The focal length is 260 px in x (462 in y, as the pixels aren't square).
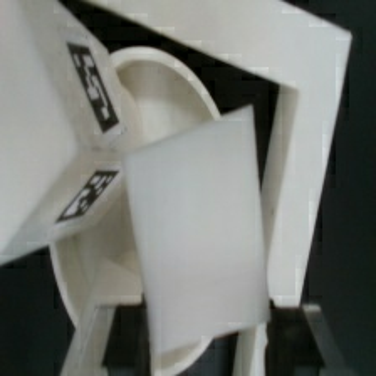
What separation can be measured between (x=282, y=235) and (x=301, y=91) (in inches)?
1.63

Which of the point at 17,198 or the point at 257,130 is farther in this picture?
the point at 257,130

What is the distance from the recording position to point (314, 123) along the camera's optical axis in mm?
129

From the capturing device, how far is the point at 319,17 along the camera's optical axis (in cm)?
14.8

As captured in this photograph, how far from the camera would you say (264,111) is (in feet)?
0.513

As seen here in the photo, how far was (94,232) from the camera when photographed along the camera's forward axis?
0.546 feet

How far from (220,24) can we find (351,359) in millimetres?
156

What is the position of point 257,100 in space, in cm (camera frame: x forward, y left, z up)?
(15.5, -3.9, 2.8)

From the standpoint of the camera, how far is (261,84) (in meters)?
0.154

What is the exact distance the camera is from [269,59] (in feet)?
0.404

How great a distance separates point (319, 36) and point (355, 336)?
0.121 meters

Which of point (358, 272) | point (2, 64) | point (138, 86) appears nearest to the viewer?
point (2, 64)

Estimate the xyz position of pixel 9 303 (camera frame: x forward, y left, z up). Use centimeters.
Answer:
(17.4, 11.9, -4.4)

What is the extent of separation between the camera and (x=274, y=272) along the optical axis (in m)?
0.140

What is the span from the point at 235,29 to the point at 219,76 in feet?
0.109

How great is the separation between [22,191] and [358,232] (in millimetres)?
179

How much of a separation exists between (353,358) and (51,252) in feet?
0.653

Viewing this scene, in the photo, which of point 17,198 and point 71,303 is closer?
point 17,198

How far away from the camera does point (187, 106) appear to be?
5.84 inches

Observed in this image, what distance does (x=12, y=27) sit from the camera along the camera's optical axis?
0.247ft

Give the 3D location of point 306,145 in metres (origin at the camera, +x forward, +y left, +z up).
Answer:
(0.130, -0.057, 0.011)

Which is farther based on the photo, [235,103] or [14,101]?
[235,103]

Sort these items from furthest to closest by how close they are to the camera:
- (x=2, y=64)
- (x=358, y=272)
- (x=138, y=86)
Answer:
1. (x=358, y=272)
2. (x=138, y=86)
3. (x=2, y=64)
